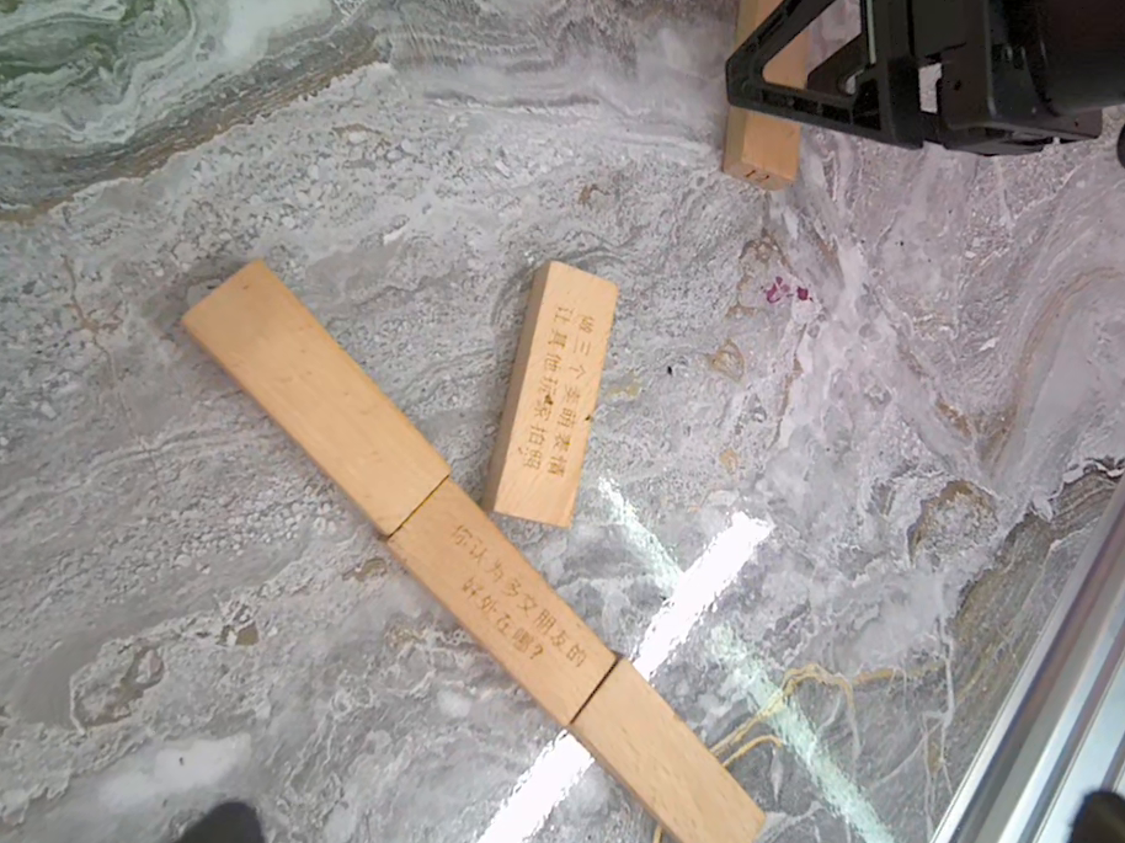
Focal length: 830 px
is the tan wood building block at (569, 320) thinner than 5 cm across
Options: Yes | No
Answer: Yes
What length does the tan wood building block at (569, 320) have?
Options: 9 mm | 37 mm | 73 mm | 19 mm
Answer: 73 mm
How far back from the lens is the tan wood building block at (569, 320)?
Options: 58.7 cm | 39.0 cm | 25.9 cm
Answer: 25.9 cm
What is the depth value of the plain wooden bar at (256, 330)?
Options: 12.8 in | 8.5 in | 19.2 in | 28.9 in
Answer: 8.5 in
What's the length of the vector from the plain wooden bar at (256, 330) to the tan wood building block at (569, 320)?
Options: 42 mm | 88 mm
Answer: 88 mm
